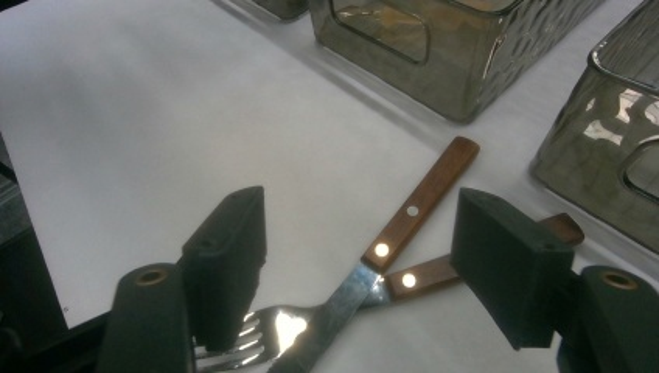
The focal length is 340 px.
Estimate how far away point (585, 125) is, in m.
0.146
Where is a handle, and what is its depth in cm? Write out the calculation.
Location: (386, 249)
Edge pixels: (411, 196), (431, 212)
Size in the image = sqrt((431 - 411)^2 + (212 - 196)^2) = 26 px
Physical size ≈ 1.4 cm
Distance = focal length * physical size / size in the image = 340 * 1.4 / 26 = 18.3 cm
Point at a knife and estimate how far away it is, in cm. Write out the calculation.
Location: (333, 314)
Edge pixels: (365, 252), (386, 268)
Size in the image = sqrt((386 - 365)^2 + (268 - 252)^2) = 26 px
Physical size ≈ 1.3 cm
Distance = focal length * physical size / size in the image = 340 * 1.3 / 26 = 17.0 cm
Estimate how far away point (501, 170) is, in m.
0.195
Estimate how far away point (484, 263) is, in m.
0.084
